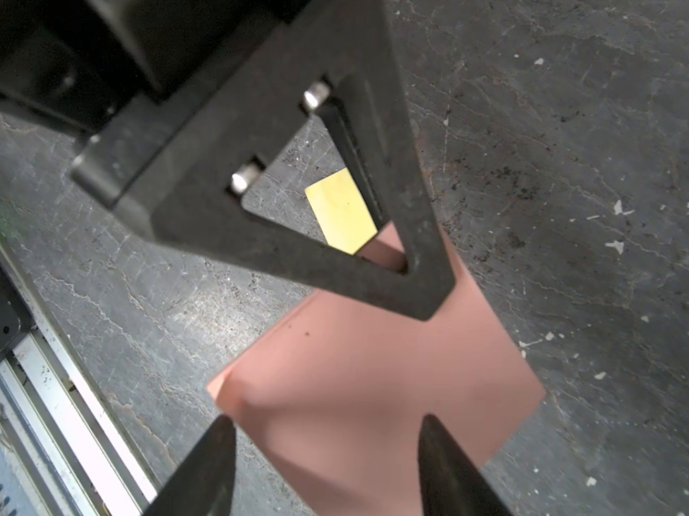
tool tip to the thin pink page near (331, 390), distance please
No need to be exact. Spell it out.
one centimetre
